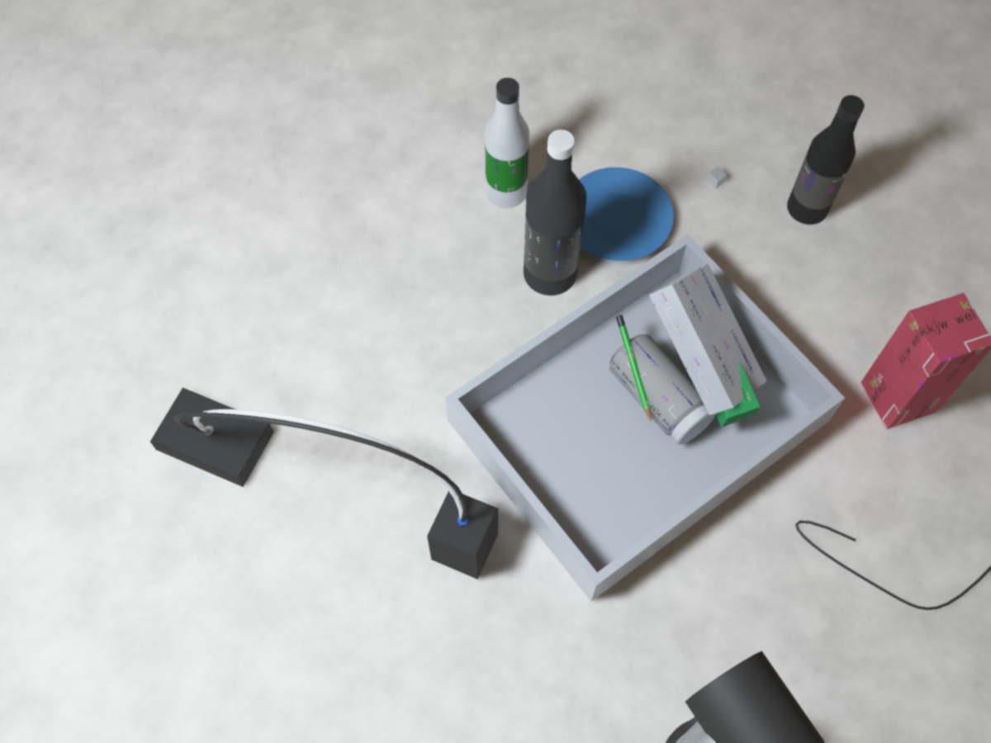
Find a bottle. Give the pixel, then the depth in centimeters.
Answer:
(826, 165), 151.9 centimeters

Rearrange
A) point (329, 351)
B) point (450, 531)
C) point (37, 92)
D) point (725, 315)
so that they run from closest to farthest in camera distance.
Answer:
1. point (450, 531)
2. point (725, 315)
3. point (329, 351)
4. point (37, 92)

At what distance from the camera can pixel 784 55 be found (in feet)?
5.822

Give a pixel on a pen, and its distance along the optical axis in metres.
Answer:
(633, 366), 1.469 metres

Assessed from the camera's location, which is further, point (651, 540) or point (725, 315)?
point (725, 315)

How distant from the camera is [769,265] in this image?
1.614m

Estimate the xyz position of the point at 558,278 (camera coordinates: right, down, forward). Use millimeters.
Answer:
(85, -125, 1553)

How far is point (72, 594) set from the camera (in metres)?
1.415

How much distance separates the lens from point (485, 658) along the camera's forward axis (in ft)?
4.532

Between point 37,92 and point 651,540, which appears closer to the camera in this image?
point 651,540

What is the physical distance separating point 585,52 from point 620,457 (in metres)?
0.669

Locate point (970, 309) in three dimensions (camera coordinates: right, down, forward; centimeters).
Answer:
(55.8, -7.2, 135.5)

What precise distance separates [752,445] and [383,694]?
1.843 feet

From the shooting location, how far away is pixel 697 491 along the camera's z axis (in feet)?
4.817

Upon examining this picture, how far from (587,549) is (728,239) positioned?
501 mm

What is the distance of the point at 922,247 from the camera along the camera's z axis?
5.337 feet

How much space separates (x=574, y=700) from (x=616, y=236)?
0.643 m

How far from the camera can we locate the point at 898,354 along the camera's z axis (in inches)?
55.58

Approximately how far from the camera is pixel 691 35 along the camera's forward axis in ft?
5.878
